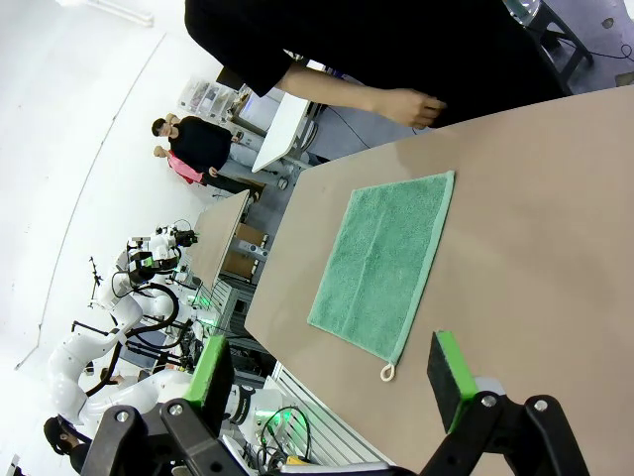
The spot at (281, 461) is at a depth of 0.90 meters.
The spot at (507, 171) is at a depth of 0.50 meters.
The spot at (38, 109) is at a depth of 3.82 meters.
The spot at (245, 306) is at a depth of 2.24 meters.
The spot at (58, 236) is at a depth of 4.32 meters.
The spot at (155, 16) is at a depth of 4.30 meters.
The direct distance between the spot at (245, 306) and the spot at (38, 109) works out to 4.58 meters.
